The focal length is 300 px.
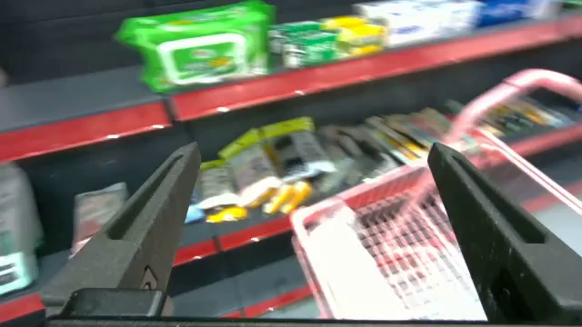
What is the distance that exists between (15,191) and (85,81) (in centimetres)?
41.6

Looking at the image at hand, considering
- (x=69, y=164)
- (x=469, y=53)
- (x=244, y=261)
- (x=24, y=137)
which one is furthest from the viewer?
(x=244, y=261)

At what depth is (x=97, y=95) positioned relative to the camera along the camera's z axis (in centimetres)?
46.4

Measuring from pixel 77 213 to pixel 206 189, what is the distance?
0.343m

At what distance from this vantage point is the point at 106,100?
1.481 ft

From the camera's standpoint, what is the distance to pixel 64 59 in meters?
0.642

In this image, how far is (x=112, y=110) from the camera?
439 mm

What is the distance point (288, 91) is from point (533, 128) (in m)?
0.893

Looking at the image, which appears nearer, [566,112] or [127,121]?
[127,121]

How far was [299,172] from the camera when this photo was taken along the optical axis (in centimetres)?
77.7

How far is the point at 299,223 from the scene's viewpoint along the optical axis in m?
0.515

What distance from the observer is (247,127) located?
870 mm

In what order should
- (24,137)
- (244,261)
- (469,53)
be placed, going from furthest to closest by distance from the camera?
1. (244,261)
2. (469,53)
3. (24,137)

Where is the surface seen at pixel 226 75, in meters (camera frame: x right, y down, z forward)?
(-0.094, -0.141, 0.463)

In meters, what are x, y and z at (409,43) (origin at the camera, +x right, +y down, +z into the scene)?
(0.228, -0.230, 0.548)

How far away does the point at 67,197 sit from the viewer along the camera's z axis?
2.695 feet

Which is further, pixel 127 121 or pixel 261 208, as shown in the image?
pixel 261 208

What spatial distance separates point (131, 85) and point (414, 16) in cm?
50.2

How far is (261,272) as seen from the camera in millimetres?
1076

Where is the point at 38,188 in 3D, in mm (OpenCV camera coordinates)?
(-655, 57, 783)

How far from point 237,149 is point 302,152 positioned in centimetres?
19.7

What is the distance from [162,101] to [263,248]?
72.8 centimetres

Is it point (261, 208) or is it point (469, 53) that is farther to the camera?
point (261, 208)
